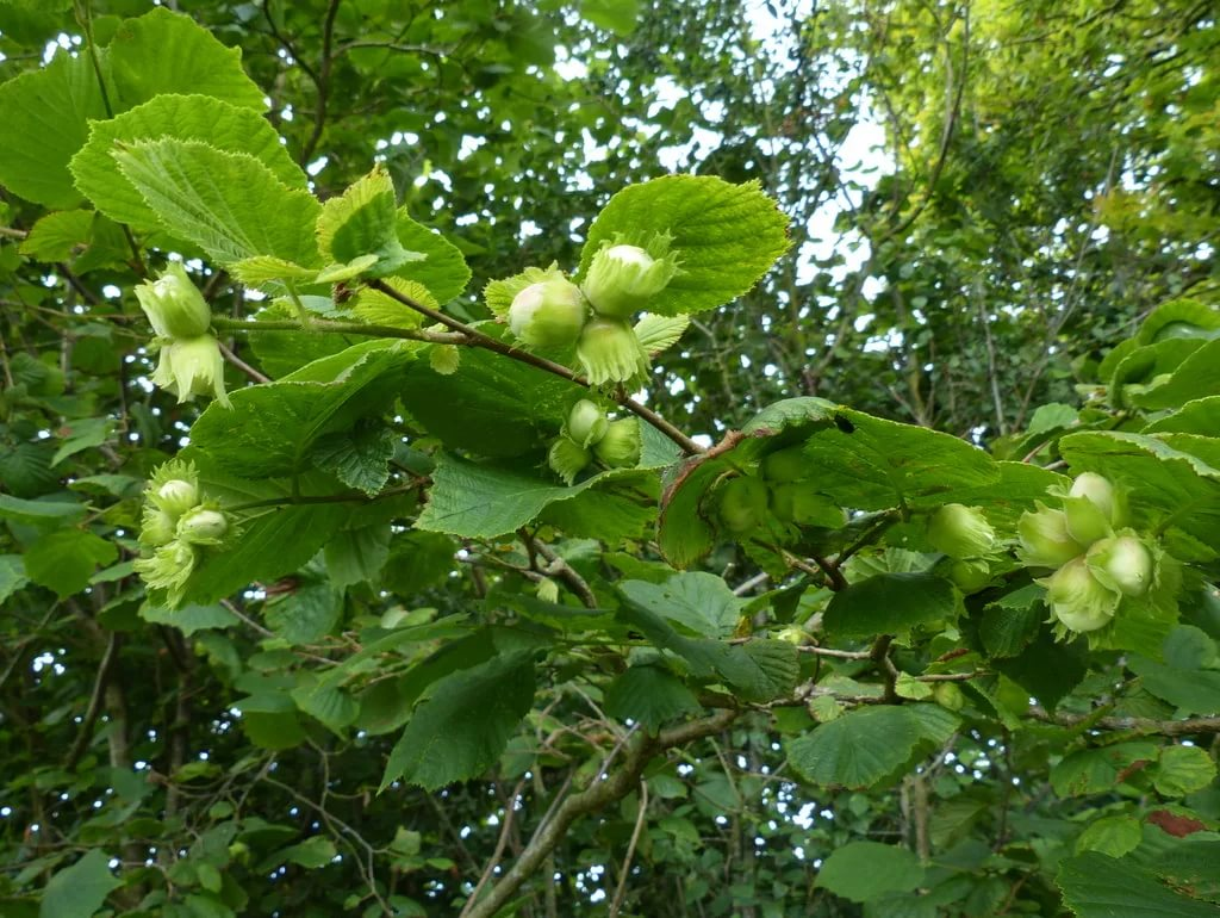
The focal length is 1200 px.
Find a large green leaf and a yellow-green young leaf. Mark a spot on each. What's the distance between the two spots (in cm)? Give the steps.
Large green leaf: pixel (497, 497), depth ≈ 31.9 cm
Yellow-green young leaf: pixel (176, 125), depth ≈ 32.2 cm
Offset in the image plane ≈ 13.2 cm
Depth offset = 32.2 - 31.9 = 0.3 cm
Distance = √(offset in the image plane² + depth offset²) = √(13.2² + 0.3²) = 13.2 cm
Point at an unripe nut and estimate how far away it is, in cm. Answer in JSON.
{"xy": [548, 314], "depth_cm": 29.1}
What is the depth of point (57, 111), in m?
0.398
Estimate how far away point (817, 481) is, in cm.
33.7
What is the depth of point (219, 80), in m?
0.407
